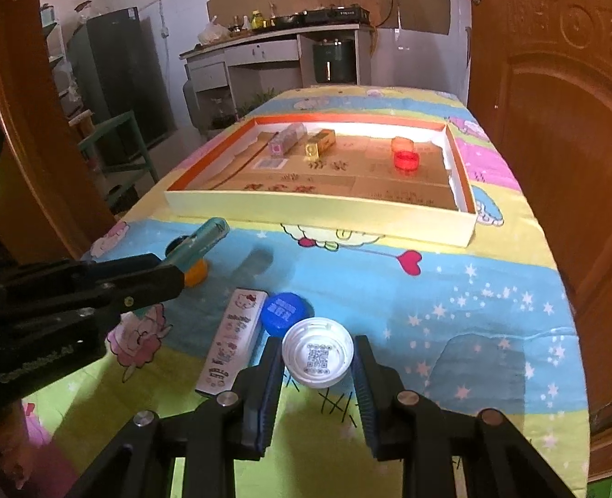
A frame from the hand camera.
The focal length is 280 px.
The white cap located at <318, 358> sits 4.5 inches from the camera.
The actual distance between the spot at pixel <410, 364> and the Hello Kitty box located at <232, 342> is close to 4.3 inches.
Looking through the camera, the blue cap located at <286, 313> is about 6.7 inches away.
As for the Hello Kitty box located at <232, 342> and the spot at pixel <317, 102>, the farther away is the spot at pixel <317, 102>.
Looking through the camera, the spot at pixel <323, 348> is about 4.6 inches away.
The distance between the lens and the spot at pixel <377, 444> is 2.4 inches.
How much farther the spot at pixel <195, 176> is than the spot at pixel <256, 394> from the camera: 9.3 inches.
The image puts the spot at pixel <359, 237> at a depth of 9.1 inches.
